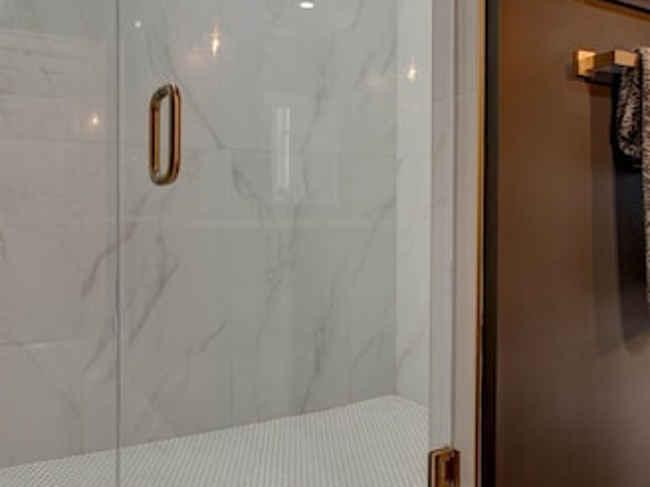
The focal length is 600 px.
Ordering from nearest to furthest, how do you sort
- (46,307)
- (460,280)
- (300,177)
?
(460,280), (46,307), (300,177)

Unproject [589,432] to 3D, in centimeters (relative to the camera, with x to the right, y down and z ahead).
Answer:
(61, 44, 143)

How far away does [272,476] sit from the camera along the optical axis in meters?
1.95

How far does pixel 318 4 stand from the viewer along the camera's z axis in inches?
94.7

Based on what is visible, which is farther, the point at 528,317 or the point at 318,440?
the point at 318,440

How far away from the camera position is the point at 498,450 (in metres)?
1.29

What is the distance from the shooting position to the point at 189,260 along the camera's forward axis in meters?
2.16

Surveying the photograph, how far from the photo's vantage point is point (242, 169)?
7.37 feet

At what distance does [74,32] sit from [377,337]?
1.63 m

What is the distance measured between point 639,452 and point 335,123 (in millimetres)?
1542

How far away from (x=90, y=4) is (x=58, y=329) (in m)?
1.09

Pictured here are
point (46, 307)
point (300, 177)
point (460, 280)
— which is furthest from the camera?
point (300, 177)

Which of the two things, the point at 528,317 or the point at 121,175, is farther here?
the point at 121,175

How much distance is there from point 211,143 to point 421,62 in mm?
924

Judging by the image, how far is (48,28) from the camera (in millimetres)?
1929

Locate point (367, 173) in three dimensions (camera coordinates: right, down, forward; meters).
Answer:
(0.17, -0.29, 2.50)

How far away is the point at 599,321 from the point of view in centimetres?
146

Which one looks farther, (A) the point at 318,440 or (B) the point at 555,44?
(A) the point at 318,440

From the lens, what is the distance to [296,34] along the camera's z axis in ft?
7.72

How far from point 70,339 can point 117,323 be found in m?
0.16

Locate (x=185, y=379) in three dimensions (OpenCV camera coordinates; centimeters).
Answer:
(-51, 49, 217)

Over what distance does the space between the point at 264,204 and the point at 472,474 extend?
4.29 ft

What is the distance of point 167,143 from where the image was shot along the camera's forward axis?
78.7 inches
